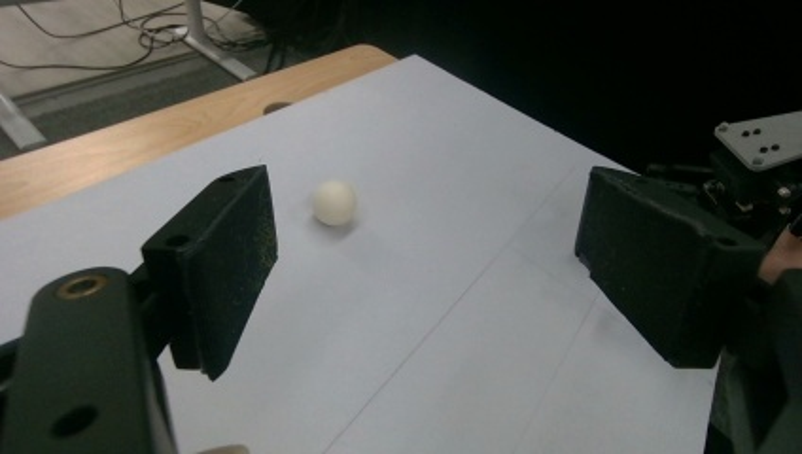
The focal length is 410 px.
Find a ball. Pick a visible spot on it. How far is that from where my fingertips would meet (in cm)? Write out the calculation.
Where the fingertips would meet: at (418, 209), depth ≈ 10.8 cm
Ball: at (335, 203), depth ≈ 34.8 cm
Ahead = object depth - fingertip depth = 34.8 - 10.8 = 24.0 cm
Right of the fingertips ≈ -6.0 cm
Down from the fingertips ≈ -1.6 cm
Distance = sqrt(ahead^2 + right^2 + down^2) = sqrt(24.0^2 + (-6.0)^2 + (-1.6)^2) = 24.8 cm
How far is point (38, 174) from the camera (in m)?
0.379
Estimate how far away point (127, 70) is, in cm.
169.1
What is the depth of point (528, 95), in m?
1.212
